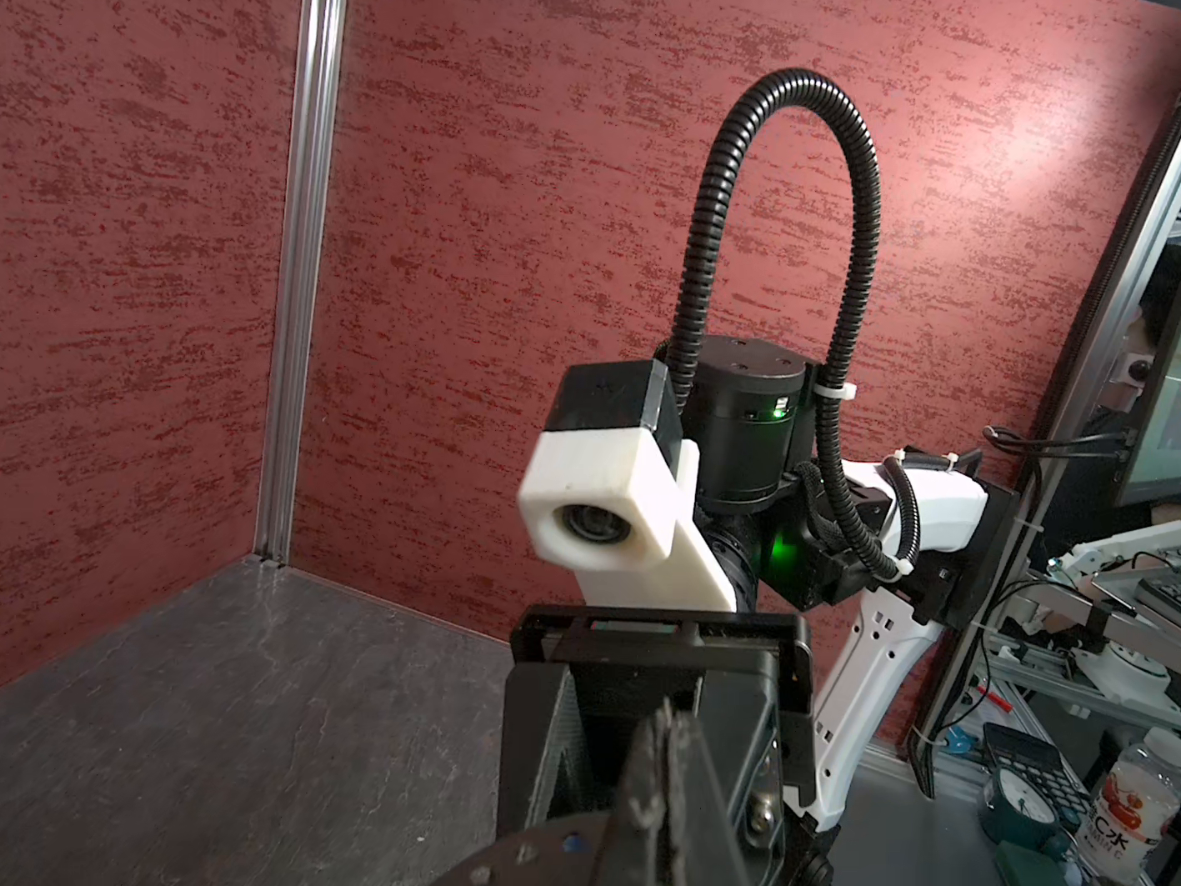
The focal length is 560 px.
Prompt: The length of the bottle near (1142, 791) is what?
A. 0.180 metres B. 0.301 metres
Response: A

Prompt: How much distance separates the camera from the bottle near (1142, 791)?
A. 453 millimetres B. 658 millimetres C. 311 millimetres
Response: B

